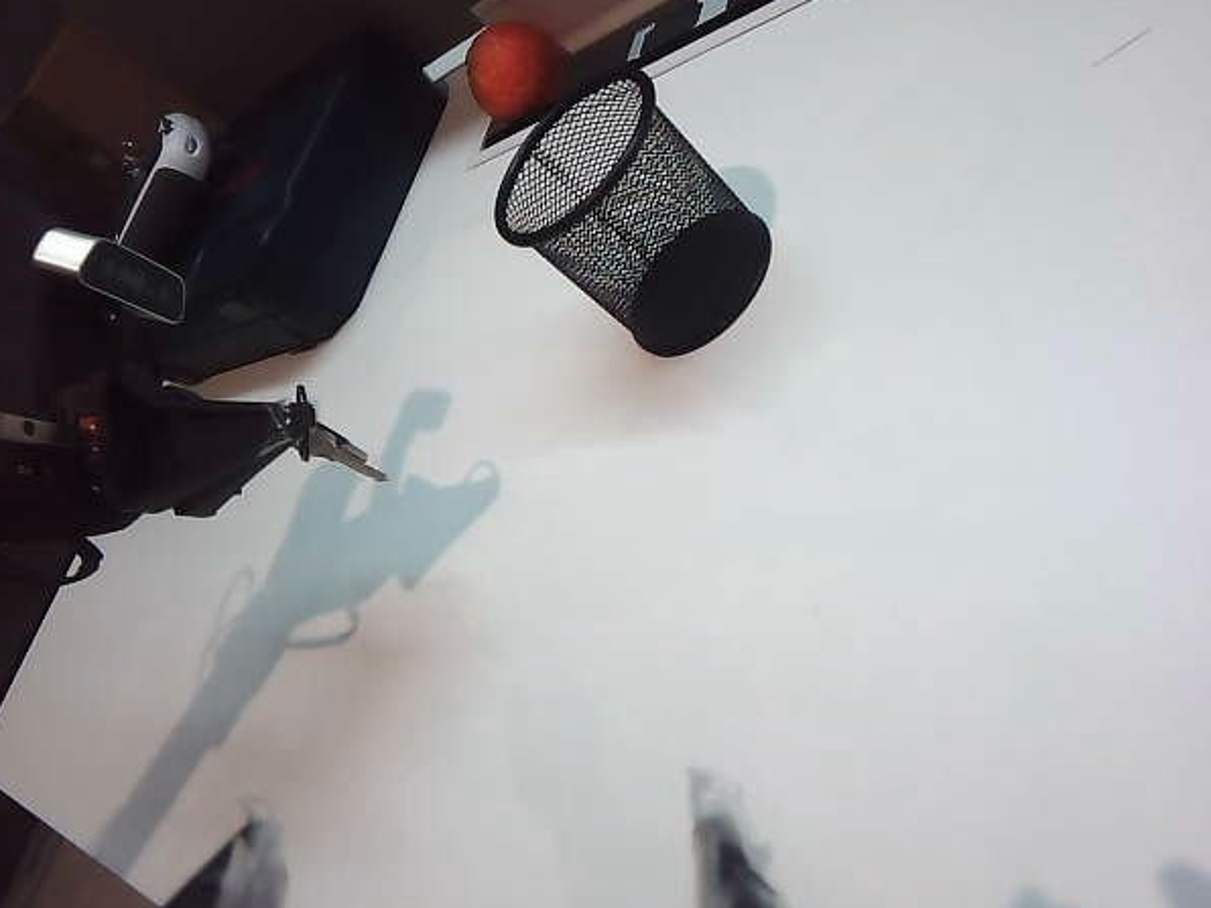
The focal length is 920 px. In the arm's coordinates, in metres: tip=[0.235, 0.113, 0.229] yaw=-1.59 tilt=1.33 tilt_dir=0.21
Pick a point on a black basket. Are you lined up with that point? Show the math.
Black basket: at (608, 189)
Spot straight below the gripper: below the picture
Gap right in the picture ≈ -0.066 m
Gap up in the picture ≈ 0.293 m
Picture right, in the arm's axes = (cos(yaw), sin(yaw)) = (cos(-1.59), sin(-1.59)) = (-0.019, -1.000)
Picture up, in the arm's axes = (-sin(yaw), cos(yaw)) = (1.000, -0.019)
Move = gap right · picture right + gap up · picture up = -0.066 · (-0.019, -1.000) + 0.293 · (1.000, -0.019) = (0.294, 0.060) m
New position = tip + move = (0.235, 0.113) + (0.294, 0.060) = (0.529, 0.173) m
Distance to move = √(0.294² + 0.060²) = 0.300 m
Lined up (within 0.02 m)? 0.300 ≥ 0.02, so no
